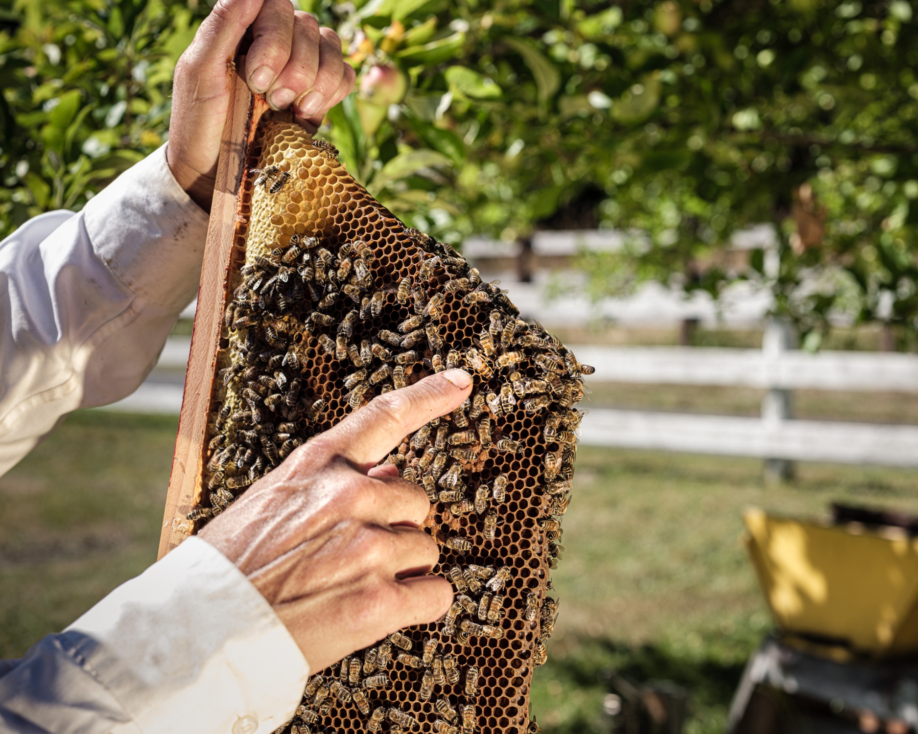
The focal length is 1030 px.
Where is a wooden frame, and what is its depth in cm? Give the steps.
Pixel: (209, 306)
Edges: (173, 548), (242, 56)
Span in the image = √((242 - 173)² + (548 - 56)²) = 497 px
Physical span ≈ 34.0 cm
Depth = focal length · physical span / span in the image = 1030 · 34.0 / 497 = 70.5 cm
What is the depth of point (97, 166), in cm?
90.4
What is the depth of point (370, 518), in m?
0.608
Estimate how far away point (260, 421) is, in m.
0.694
